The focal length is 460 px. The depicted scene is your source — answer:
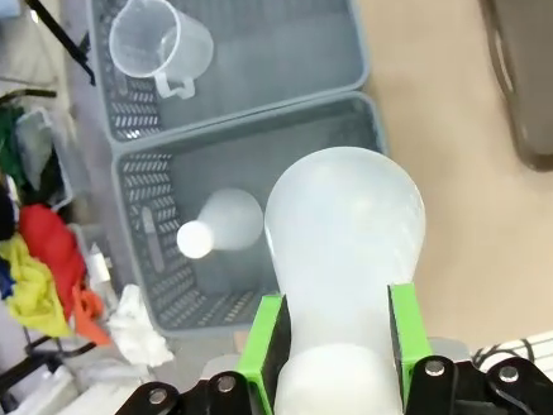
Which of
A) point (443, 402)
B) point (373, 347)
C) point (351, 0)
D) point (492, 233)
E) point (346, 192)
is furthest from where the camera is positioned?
point (492, 233)

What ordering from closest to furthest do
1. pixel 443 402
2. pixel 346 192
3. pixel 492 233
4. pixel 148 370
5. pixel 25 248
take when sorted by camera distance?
pixel 443 402
pixel 346 192
pixel 492 233
pixel 25 248
pixel 148 370

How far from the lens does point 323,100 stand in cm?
44.4

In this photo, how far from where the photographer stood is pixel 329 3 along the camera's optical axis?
0.54 metres

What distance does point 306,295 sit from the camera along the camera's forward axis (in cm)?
15.6

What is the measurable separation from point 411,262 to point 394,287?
4.8 cm

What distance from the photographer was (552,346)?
66.0cm

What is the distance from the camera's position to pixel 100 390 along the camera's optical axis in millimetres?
1735

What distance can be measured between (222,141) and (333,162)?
393 millimetres

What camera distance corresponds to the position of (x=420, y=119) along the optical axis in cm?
54.2

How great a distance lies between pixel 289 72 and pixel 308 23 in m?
0.07

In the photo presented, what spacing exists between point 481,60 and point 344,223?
1.441 ft

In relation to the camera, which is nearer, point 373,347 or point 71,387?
point 373,347

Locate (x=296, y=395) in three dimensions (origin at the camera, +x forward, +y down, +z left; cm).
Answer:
(12.1, 5.2, -0.5)

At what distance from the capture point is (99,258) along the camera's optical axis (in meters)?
1.59

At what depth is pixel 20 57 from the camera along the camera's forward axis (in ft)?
5.67

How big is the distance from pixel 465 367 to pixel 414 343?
1.6 cm

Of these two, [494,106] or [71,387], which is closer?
[494,106]

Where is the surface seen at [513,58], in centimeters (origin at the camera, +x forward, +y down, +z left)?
(49.5, -18.3, -29.1)

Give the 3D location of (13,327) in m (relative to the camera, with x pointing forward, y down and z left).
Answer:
(1.993, 0.604, 1.321)

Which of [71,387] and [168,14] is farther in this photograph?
[71,387]

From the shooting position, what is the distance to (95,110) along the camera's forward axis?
1651mm

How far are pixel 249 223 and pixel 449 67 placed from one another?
1.042 feet
